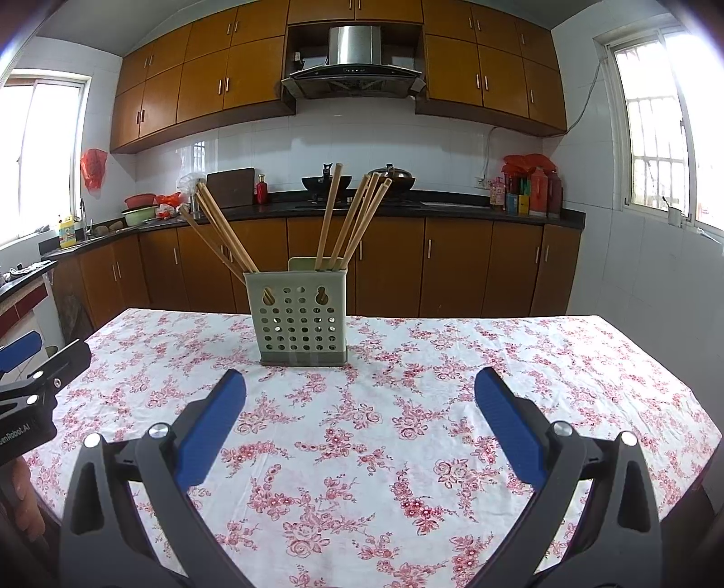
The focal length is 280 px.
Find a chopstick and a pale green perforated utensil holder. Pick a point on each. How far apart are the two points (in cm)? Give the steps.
Chopstick: at (338, 249), depth: about 33.0 cm
Pale green perforated utensil holder: at (300, 329), depth: about 36.8 cm
Offset in the image plane: about 11.4 cm
Depth offset = 36.8 - 33.0 = 3.8 cm
Total distance = sqrt(offset in the image plane^2 + depth offset^2) = sqrt(11.4^2 + 3.8^2) = 12.0 cm
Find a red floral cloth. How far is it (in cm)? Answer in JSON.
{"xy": [368, 472], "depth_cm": 22.5}
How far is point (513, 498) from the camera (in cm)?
17.7
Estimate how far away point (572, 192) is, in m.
1.486
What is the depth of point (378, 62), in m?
1.332
